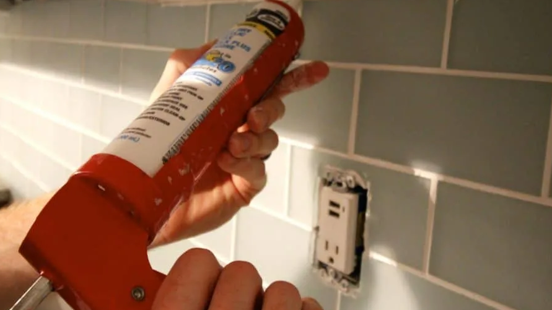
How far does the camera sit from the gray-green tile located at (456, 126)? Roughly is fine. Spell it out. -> Fifty-two centimetres
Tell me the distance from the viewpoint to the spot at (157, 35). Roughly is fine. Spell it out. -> Eighty-two centimetres
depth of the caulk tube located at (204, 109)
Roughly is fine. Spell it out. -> Forty-six centimetres
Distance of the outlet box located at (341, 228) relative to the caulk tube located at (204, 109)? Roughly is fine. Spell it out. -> Twenty centimetres
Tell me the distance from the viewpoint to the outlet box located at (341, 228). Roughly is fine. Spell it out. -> Fifty-nine centimetres
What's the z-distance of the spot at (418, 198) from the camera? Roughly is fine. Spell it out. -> Fifty-five centimetres
